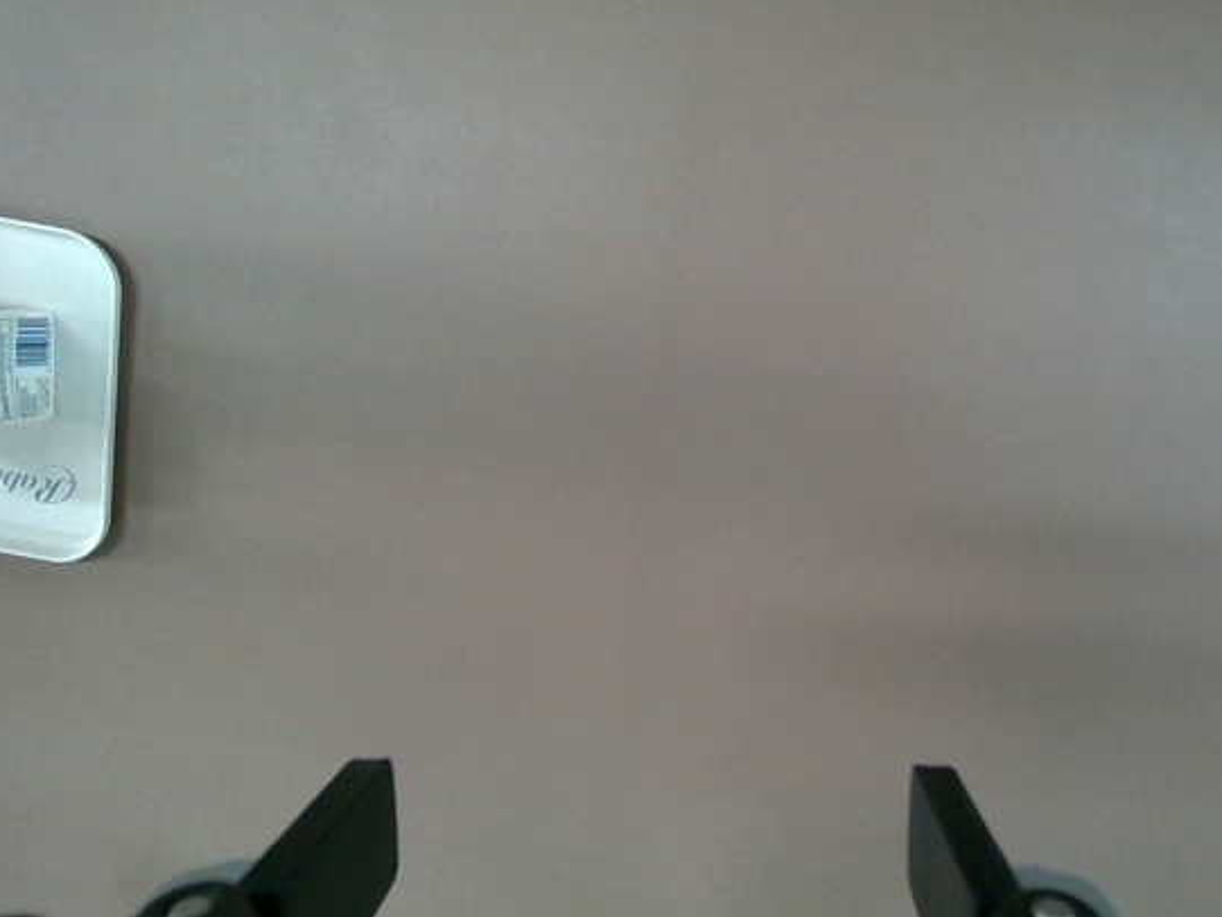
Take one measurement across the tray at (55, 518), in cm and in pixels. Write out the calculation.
Actual size ≈ 21.9 cm
Edges: (56, 229), (56, 561)
Size in pixels = 561 - 229 = 332 px
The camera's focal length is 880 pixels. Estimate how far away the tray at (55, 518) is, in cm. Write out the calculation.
Distance = focal length · actual size / size in pixels = 880 · 21.9 / 332 = 58.0 cm
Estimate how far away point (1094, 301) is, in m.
0.55
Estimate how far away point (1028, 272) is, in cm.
54.9
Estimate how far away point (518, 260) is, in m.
0.55
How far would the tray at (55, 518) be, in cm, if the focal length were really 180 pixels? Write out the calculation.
Distance = focal length · actual size / size in pixels = 180 · 21.9 / 332 = 11.9 cm
